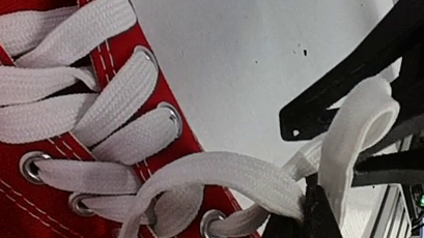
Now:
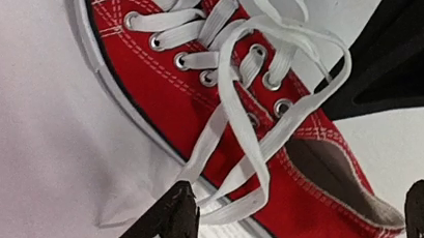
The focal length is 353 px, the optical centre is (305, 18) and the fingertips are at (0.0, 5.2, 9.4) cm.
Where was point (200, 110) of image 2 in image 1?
out of view
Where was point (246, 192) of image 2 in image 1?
out of view
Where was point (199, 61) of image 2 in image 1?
[73, 177]
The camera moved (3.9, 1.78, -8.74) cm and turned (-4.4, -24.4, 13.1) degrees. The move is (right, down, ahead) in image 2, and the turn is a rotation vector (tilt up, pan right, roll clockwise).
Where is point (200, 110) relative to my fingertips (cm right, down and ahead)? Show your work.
Match in image 1: out of view, so can't triangulate
Depth: about 17.4 cm
Right of the camera: about -5.4 cm
Down from the camera: about 4.8 cm
Offset = (right, down, depth) - fingertips = (-5.4, 4.8, 17.4) - (0.0, 5.2, 9.4) = (-5.4, -0.4, 8.0) cm
Is that point where the fingertips would close? no
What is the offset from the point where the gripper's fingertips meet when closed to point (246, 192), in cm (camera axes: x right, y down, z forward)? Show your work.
Match in image 1: out of view, so can't triangulate
Depth: about 15.8 cm
Right of the camera: about -2.9 cm
Down from the camera: about 8.6 cm
Offset = (right, down, depth) - fingertips = (-2.9, 8.6, 15.8) - (0.0, 5.2, 9.4) = (-2.9, 3.4, 6.4) cm
Is that point where the fingertips would close? no
